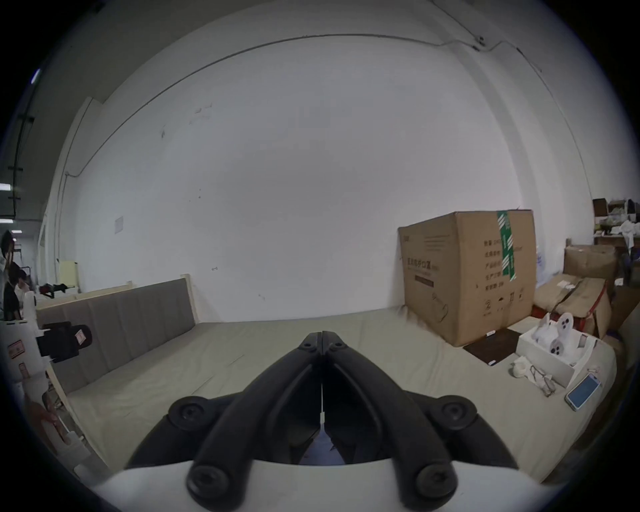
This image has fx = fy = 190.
further back: the point at column 305, row 149 or the point at column 440, row 317	The point at column 305, row 149.
farther object (the point at column 446, row 264 | the point at column 193, row 113)	The point at column 193, row 113.
the point at column 281, row 286 observed depth	118.1 cm.
the point at column 440, row 317 distance from the point at column 305, row 149	124.6 cm.
range to the point at column 227, row 286	120.0 cm.
sensor-to-point at column 260, row 126 distance	114.7 cm.
dist the point at column 446, row 264 to the point at column 260, row 126	146.1 cm.
